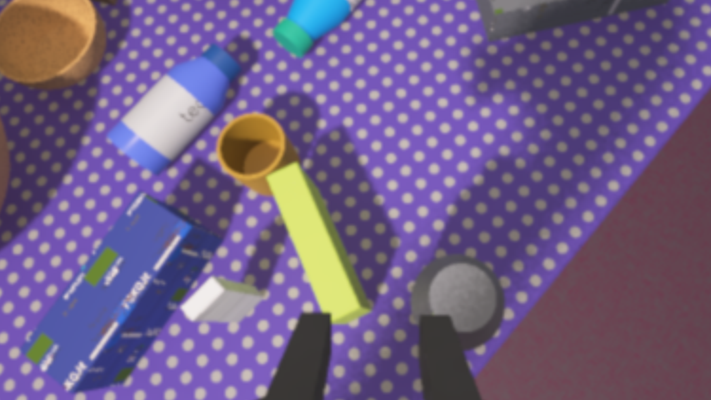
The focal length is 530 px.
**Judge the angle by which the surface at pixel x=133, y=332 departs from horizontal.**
90 deg

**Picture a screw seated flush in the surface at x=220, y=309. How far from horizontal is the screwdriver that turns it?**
0 deg

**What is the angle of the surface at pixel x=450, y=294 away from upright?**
90 deg

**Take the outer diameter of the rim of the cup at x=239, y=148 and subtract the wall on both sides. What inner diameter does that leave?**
4.1 centimetres

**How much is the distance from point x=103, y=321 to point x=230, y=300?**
7.7 centimetres

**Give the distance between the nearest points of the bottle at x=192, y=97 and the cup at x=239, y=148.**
3.3 centimetres

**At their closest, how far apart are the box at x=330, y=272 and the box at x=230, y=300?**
4.4 centimetres

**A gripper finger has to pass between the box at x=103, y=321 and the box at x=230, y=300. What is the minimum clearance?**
3.4 centimetres

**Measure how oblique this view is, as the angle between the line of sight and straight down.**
15 deg

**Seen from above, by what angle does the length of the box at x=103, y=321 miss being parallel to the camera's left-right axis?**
57 deg

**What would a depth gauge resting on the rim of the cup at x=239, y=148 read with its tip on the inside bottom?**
4.7 centimetres

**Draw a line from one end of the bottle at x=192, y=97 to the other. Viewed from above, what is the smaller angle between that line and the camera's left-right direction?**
50 deg

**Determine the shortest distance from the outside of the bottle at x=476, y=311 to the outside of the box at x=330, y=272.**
2.9 centimetres

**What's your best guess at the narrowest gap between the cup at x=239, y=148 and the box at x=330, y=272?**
0.8 centimetres

